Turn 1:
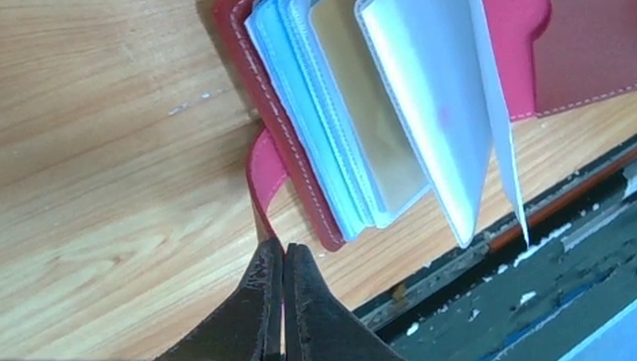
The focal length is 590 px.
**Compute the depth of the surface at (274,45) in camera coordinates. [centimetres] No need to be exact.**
Around 15 cm

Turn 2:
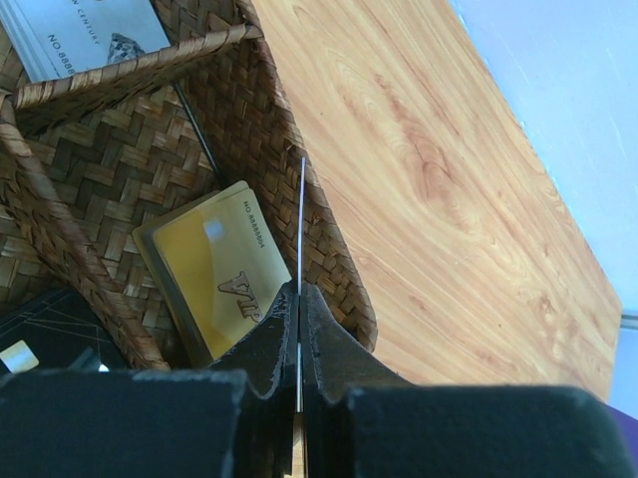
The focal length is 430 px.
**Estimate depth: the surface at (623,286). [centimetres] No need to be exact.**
Around 77 cm

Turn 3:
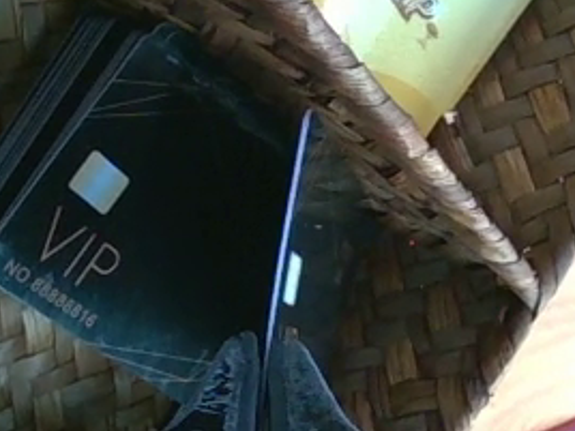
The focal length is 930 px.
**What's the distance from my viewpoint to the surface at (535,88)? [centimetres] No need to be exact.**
Around 23 cm

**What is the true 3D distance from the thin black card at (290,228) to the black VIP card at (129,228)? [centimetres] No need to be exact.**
Around 4 cm

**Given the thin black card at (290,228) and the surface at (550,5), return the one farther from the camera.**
The surface at (550,5)

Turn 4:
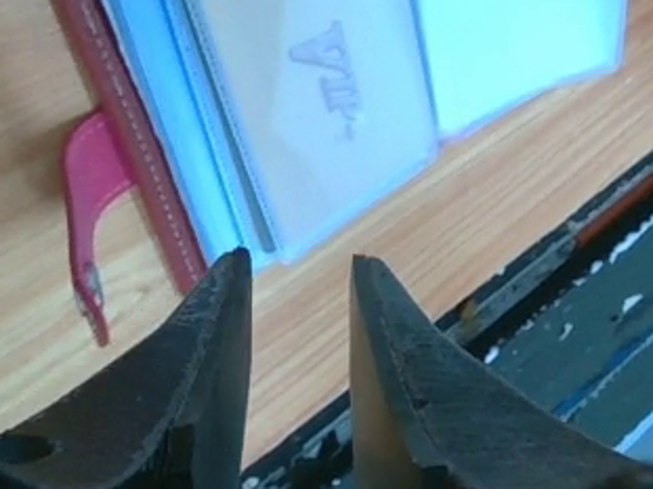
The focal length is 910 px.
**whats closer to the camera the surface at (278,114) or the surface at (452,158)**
The surface at (278,114)

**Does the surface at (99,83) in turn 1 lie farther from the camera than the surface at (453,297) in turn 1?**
No

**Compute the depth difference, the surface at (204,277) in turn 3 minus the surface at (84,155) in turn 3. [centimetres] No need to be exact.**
Around 3 cm

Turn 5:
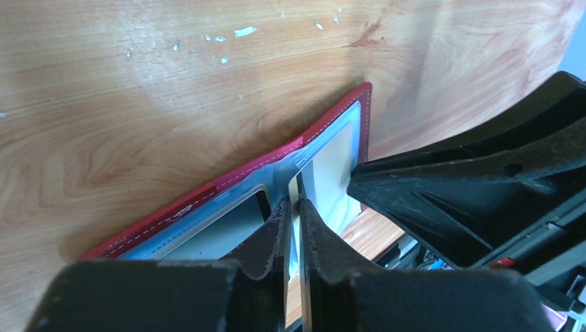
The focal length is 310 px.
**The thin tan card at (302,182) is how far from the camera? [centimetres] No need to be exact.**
Around 15 cm

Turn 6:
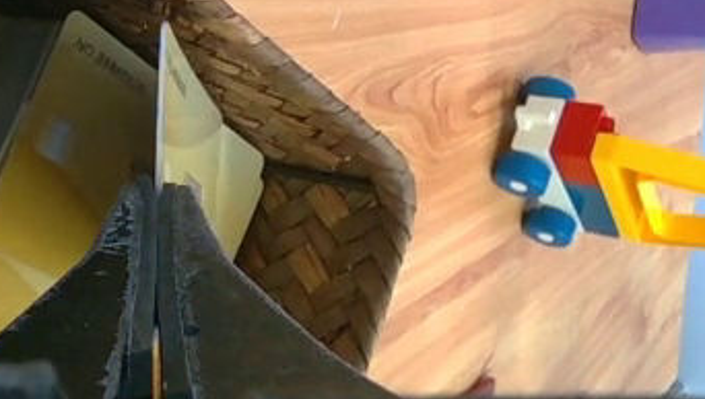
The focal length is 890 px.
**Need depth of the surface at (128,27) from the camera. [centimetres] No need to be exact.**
Around 19 cm

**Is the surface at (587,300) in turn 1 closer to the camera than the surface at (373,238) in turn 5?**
No

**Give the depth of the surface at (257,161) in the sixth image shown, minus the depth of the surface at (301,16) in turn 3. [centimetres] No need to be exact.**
12 cm

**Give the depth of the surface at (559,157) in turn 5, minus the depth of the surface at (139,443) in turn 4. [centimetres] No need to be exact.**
4 cm

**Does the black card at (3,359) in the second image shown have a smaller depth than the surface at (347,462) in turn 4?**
Yes

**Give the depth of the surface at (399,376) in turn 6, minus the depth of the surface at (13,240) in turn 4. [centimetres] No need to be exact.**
24 cm

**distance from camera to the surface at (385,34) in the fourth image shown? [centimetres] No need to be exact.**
Around 22 cm

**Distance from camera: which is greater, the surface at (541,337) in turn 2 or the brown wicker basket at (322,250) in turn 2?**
The surface at (541,337) in turn 2

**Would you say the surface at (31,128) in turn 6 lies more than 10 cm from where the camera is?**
Yes

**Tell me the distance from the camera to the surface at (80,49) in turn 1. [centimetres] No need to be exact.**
Around 14 cm

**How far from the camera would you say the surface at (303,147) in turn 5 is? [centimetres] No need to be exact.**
Around 14 cm

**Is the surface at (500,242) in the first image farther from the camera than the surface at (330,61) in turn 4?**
Yes

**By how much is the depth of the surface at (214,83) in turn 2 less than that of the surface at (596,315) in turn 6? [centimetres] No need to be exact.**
52 cm

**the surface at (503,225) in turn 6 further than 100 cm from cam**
No

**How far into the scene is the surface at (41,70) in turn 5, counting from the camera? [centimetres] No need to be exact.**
Around 8 cm

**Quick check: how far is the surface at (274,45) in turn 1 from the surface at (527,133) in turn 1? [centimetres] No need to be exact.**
Around 15 cm

